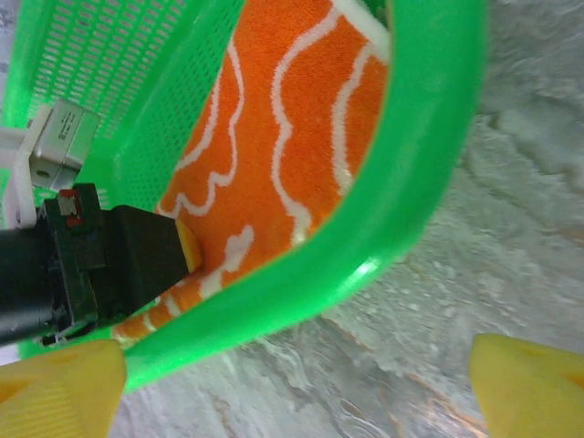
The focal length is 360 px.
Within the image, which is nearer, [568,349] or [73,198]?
[568,349]

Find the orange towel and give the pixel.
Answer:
[274,137]

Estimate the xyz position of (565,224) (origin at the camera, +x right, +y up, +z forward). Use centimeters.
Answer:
(9.5, -0.2, 12.3)

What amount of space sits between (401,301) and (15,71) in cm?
34.0

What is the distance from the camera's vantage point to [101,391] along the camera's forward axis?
8.4cm

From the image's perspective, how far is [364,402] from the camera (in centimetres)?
18.1

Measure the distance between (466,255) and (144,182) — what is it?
29.7cm

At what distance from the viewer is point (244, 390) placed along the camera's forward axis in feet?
0.810

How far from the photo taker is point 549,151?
12.6cm

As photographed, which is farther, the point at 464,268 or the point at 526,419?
the point at 464,268

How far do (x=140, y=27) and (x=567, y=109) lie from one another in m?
0.297

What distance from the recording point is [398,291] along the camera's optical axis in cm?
16.7

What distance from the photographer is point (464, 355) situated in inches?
5.79

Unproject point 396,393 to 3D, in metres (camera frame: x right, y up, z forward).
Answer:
(0.049, -0.083, 0.168)

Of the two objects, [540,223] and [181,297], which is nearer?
[540,223]

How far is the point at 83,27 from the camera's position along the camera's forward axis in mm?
275

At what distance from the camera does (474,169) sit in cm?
14.3

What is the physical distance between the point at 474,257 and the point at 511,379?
7.4 centimetres
